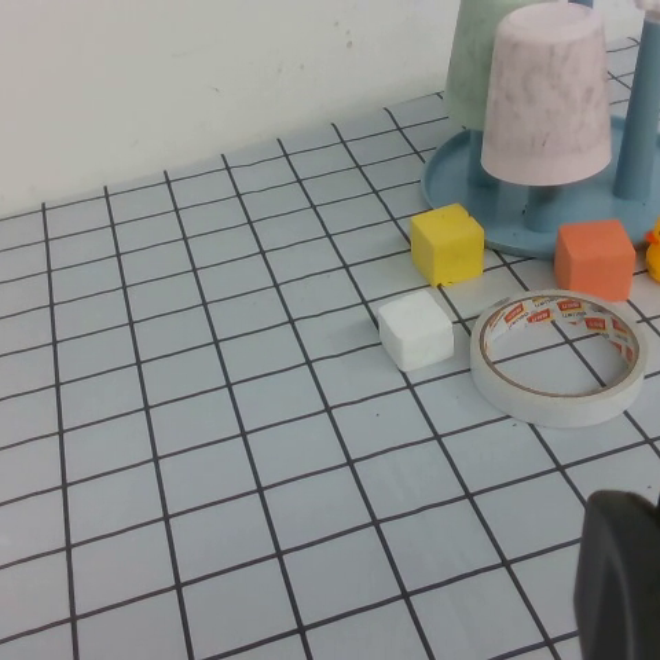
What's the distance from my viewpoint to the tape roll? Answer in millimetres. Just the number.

421

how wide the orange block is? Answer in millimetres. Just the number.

45

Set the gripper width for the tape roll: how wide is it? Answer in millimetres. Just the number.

89

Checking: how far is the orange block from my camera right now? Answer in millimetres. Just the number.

475

